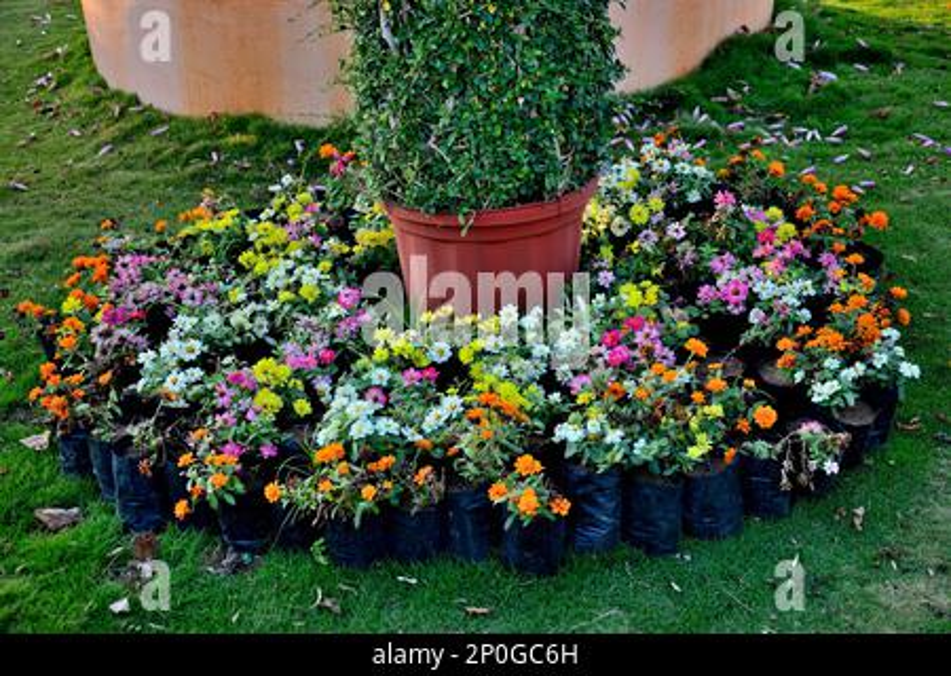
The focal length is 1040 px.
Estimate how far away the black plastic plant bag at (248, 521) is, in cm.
377.1
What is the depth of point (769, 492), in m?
3.830
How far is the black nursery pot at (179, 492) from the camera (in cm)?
391.2
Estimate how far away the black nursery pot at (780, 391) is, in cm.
412.9
